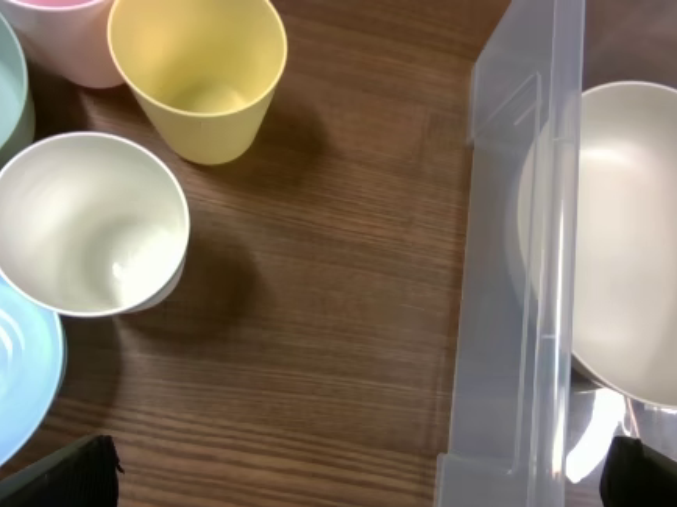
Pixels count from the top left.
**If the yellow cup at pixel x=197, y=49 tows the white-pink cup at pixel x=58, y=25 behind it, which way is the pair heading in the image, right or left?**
Right.

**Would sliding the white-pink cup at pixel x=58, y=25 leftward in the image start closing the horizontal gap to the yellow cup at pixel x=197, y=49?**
No.

